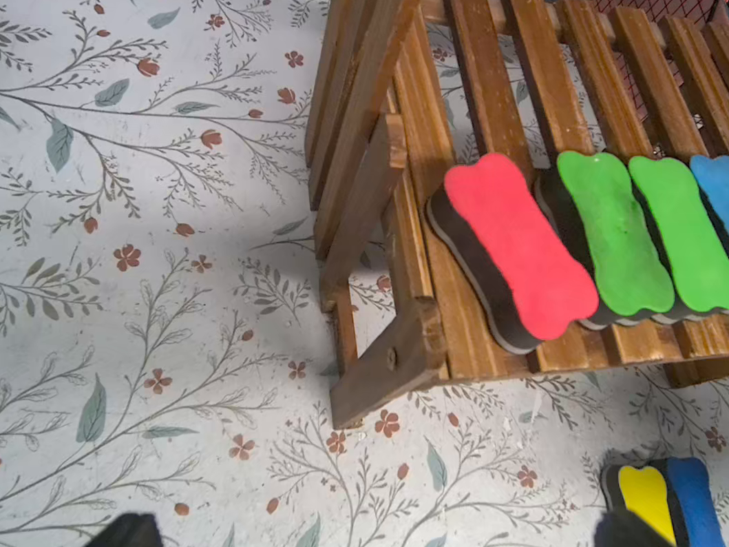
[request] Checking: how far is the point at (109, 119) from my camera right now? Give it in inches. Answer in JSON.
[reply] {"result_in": 13.1}
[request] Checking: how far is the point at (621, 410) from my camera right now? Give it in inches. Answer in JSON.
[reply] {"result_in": 14.0}
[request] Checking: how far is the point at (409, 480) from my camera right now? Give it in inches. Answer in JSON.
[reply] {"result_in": 11.6}
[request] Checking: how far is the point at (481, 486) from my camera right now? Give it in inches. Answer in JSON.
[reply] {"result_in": 12.0}
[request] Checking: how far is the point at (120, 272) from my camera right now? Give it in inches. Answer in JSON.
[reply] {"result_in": 11.6}
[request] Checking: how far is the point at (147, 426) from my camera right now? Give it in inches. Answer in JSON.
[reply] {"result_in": 10.6}
